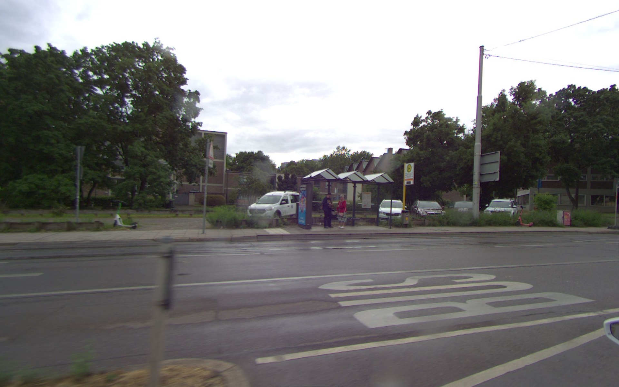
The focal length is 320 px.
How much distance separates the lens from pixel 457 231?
1552cm

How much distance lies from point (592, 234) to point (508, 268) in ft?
41.8

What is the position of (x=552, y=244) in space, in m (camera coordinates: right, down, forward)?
(8.98, 1.76, 11.83)

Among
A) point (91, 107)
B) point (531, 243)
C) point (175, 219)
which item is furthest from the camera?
point (91, 107)

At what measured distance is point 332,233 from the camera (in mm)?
13503

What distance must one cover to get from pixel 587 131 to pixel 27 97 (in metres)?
57.1

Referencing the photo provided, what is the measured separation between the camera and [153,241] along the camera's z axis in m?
11.3

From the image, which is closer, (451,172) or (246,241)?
(246,241)

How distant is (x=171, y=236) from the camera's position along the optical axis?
11.5 m

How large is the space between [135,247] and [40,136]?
87.8 feet

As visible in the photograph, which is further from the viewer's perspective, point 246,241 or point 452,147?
point 452,147

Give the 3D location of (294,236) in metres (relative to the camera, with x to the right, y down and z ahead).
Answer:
(-0.72, 1.60, 12.96)

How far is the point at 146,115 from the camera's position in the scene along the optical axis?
3518 cm

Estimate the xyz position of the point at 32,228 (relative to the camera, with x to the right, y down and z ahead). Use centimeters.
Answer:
(-1091, 121, 1239)

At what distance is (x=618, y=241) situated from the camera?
12936 mm

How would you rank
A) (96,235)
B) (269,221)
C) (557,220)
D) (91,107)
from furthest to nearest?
(91,107) > (557,220) > (269,221) > (96,235)

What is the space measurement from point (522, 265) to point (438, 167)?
32.6 meters

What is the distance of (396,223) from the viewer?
17358 millimetres

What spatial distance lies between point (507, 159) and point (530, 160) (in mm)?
3051

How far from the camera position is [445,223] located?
18441 mm

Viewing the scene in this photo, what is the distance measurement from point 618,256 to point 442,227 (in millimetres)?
7663

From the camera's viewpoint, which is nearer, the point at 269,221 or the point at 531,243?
the point at 531,243

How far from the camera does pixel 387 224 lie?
1739 centimetres
